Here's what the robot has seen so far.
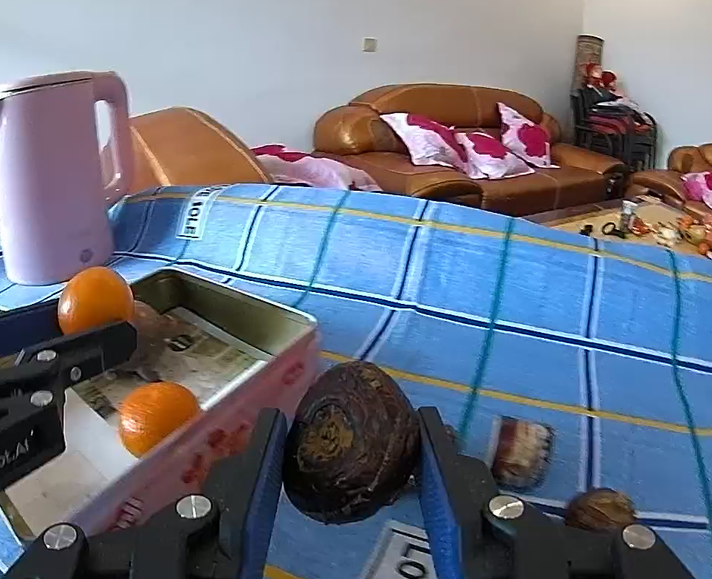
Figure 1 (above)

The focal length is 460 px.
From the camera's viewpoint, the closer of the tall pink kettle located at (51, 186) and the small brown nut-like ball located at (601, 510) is the small brown nut-like ball.
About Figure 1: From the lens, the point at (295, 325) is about 27.5 centimeters away.
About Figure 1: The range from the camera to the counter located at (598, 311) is 32.4 centimeters.
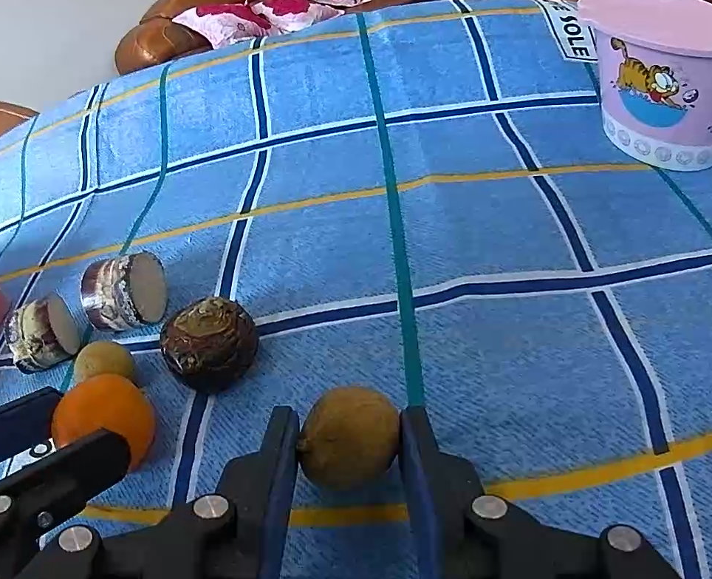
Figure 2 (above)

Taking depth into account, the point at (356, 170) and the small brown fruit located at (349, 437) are 17.4 centimeters apart.
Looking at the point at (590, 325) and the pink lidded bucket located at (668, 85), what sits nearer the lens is the point at (590, 325).
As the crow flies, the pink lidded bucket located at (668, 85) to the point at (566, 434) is 18.3 centimeters.
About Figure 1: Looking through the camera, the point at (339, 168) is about 155.0 centimeters away.
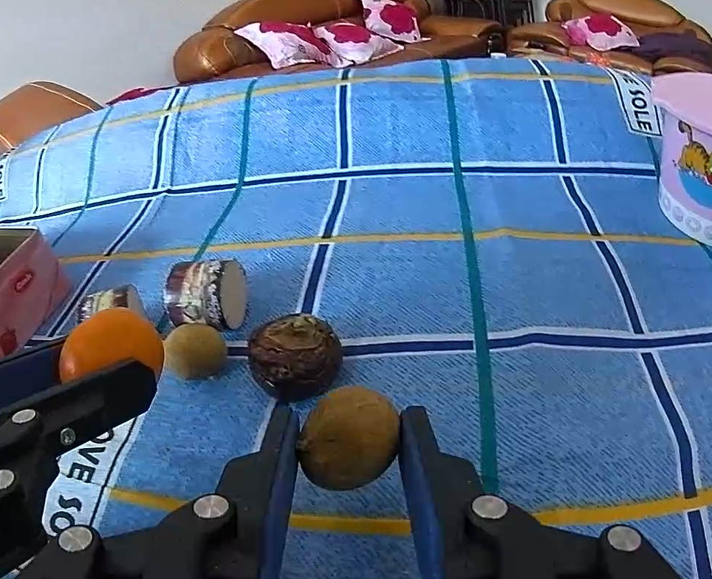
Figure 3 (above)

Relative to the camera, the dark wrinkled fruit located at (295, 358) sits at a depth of 16.6 centimeters.
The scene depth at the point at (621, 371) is 16.1 centimeters.
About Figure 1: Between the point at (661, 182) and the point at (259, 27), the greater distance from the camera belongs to the point at (661, 182).
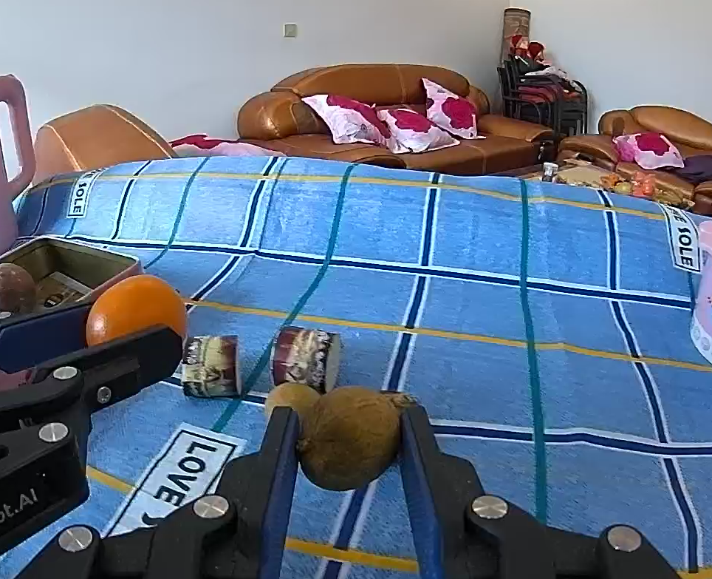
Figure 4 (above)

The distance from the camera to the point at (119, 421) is 21.0 centimeters.
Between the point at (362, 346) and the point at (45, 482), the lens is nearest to the point at (45, 482).
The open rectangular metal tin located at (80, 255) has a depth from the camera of 31.4 centimeters.
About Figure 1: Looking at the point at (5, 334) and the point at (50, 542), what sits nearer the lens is the point at (50, 542).
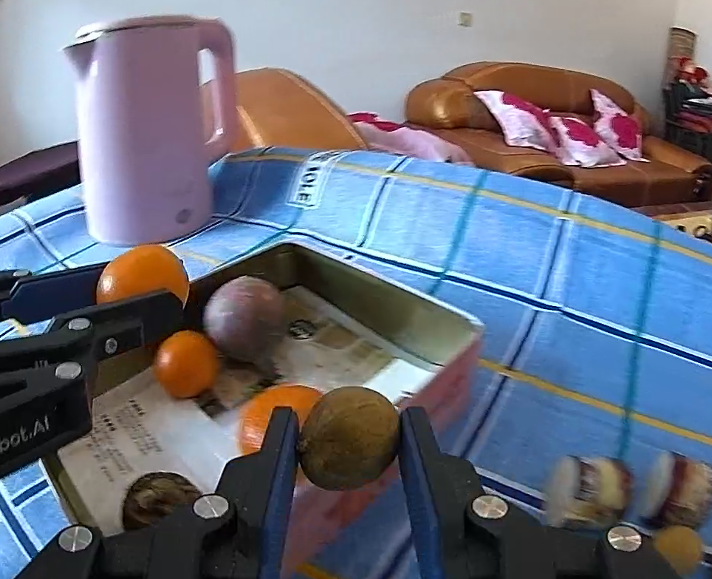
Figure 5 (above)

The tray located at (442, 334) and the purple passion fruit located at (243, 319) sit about 10.6 centimeters from each other.
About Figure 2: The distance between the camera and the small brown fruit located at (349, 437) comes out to 10.8 centimeters.
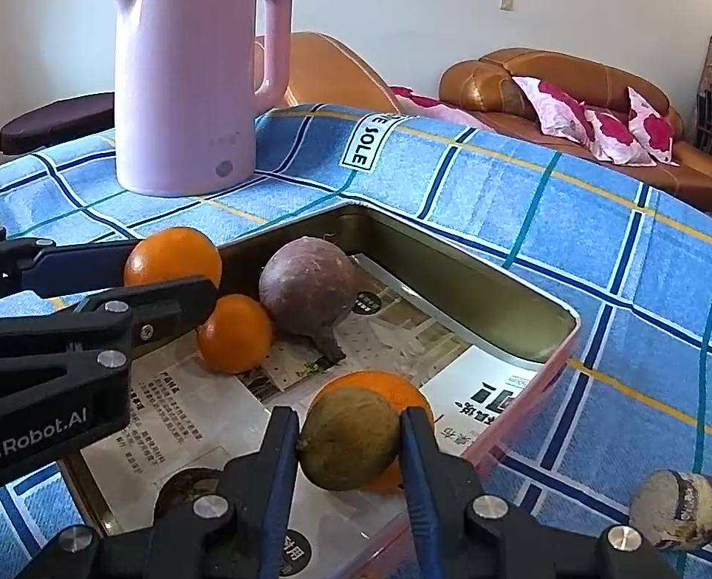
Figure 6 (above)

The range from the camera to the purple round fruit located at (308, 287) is 20.0 centimeters.
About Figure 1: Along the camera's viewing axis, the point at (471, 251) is 36.8 centimeters out.
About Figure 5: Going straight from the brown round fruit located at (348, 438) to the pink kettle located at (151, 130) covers 36.0 centimeters.
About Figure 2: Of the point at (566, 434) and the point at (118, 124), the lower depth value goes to the point at (566, 434).
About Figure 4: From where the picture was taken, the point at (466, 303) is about 31.6 centimeters away.
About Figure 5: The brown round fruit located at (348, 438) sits 10.8 centimeters from the camera.
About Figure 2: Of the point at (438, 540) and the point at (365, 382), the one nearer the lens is the point at (438, 540).
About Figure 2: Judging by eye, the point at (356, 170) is 24.8 centimeters from the camera.
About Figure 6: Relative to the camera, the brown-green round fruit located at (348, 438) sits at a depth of 10.8 centimeters.
